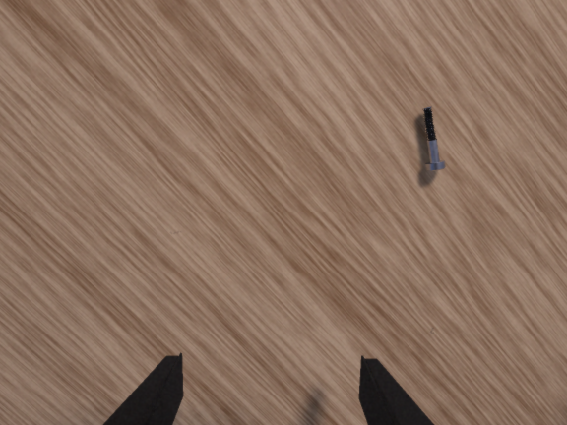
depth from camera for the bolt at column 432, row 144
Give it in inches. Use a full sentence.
From where the picture was taken, the bolt at column 432, row 144 is about 3.9 in away.
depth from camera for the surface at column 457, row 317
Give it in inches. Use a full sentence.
From where the picture was taken, the surface at column 457, row 317 is about 4.5 in away.
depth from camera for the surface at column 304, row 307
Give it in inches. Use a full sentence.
From where the picture was taken, the surface at column 304, row 307 is about 4.4 in away.
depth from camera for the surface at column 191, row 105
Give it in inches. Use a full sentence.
From where the picture was taken, the surface at column 191, row 105 is about 3.8 in away.
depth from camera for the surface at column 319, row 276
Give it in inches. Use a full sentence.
From where the picture was taken, the surface at column 319, row 276 is about 4.3 in away.
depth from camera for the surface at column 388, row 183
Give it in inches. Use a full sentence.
From where the picture was taken, the surface at column 388, row 183 is about 4.1 in away.
